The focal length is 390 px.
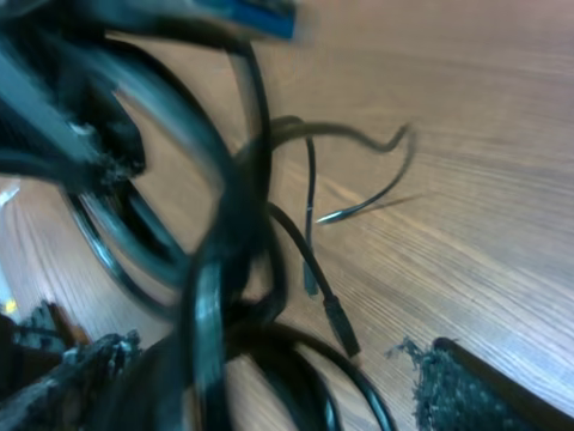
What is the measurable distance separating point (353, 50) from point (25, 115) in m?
0.55

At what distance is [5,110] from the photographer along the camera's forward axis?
0.09 metres

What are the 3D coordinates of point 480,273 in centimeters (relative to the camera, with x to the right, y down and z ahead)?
(17.1, 5.1, 34.4)

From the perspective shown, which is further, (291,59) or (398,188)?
(291,59)

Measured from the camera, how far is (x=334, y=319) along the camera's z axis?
0.38 m

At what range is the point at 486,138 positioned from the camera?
407 mm

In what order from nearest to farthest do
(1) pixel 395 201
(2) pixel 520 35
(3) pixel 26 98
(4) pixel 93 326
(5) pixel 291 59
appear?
1. (3) pixel 26 98
2. (1) pixel 395 201
3. (2) pixel 520 35
4. (4) pixel 93 326
5. (5) pixel 291 59

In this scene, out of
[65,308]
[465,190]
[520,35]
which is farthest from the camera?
[65,308]

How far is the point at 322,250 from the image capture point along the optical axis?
16.83 inches

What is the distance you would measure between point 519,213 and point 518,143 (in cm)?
8.1

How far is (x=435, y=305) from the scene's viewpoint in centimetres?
34.7

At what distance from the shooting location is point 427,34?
52.3 cm

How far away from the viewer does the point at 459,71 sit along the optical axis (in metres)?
0.47

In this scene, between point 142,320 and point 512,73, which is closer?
point 512,73

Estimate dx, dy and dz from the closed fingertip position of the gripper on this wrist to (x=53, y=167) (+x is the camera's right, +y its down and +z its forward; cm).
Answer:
(-6.0, -4.7, 0.6)

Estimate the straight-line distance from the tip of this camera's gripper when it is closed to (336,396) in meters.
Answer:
0.28

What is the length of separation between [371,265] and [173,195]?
1.091ft

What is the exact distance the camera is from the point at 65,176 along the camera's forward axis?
0.10m

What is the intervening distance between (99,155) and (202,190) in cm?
47.8

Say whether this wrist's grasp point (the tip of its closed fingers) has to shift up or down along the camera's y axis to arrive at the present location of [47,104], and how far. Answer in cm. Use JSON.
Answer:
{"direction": "up", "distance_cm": 6.1}

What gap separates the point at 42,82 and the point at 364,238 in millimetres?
352

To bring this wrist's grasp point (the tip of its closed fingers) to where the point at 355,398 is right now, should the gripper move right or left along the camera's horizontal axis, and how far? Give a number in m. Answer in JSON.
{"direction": "right", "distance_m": 0.061}

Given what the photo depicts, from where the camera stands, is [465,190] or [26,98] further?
[465,190]

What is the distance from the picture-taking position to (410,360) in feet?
1.09

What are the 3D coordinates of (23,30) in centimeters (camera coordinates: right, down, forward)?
(-6.5, -4.6, 9.5)

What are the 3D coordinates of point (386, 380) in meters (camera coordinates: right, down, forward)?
(0.086, 0.142, 0.335)

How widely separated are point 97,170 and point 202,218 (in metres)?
0.45
